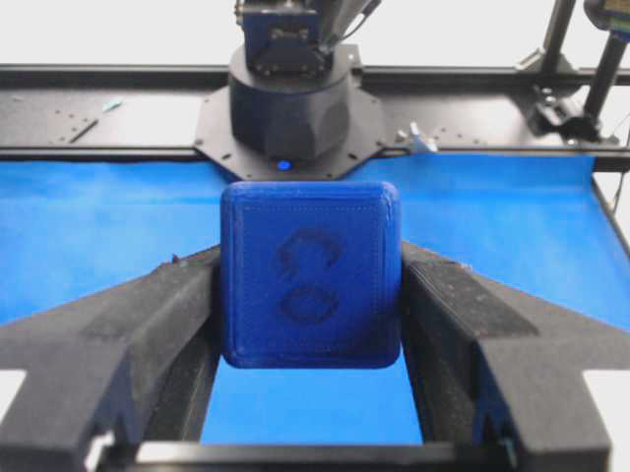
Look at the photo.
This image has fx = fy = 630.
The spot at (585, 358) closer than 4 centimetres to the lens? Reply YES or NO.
NO
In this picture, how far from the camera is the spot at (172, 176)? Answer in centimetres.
About 63.7 centimetres
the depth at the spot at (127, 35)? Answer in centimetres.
About 86.1 centimetres
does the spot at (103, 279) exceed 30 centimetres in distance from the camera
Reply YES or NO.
YES
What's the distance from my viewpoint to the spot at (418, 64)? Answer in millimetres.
About 783 millimetres
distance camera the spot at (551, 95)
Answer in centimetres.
About 76.1 centimetres
